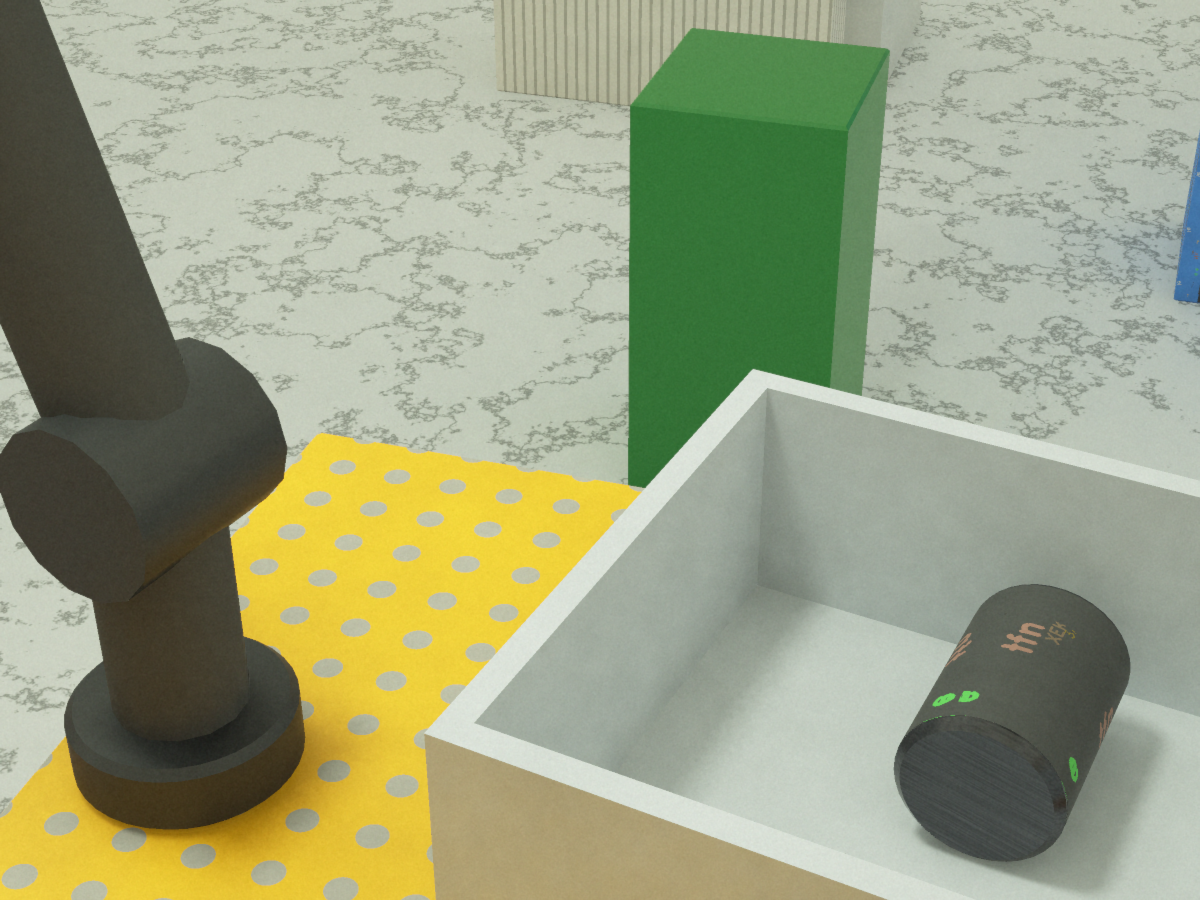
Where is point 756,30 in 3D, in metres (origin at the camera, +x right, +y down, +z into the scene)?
(0.293, -0.786, 3.543)

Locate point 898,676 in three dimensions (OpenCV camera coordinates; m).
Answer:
(0.143, 0.108, 0.904)

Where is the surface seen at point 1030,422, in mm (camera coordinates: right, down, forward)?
(617, -39, 2708)

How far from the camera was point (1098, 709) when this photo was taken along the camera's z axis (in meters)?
0.802

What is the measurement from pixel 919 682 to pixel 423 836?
24.9 cm

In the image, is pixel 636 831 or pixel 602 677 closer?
pixel 636 831

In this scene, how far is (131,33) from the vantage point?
4062 millimetres

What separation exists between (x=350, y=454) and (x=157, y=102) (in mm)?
2840

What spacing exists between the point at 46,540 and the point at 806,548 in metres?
0.370

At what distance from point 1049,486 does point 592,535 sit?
0.259 m

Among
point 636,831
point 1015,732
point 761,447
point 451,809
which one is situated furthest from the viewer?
point 761,447

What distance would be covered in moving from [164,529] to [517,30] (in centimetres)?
307.4

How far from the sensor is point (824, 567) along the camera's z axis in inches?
37.01

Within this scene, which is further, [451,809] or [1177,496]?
[1177,496]

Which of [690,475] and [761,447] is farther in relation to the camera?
[761,447]

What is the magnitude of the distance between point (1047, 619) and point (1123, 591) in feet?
0.209

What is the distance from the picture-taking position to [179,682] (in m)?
0.803

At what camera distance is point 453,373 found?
2.832 metres

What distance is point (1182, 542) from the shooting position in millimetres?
838

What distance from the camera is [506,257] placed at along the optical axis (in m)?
3.156

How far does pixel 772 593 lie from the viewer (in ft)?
3.150

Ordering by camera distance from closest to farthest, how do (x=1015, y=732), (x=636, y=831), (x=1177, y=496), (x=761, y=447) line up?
1. (x=636, y=831)
2. (x=1015, y=732)
3. (x=1177, y=496)
4. (x=761, y=447)

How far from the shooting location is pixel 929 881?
791mm
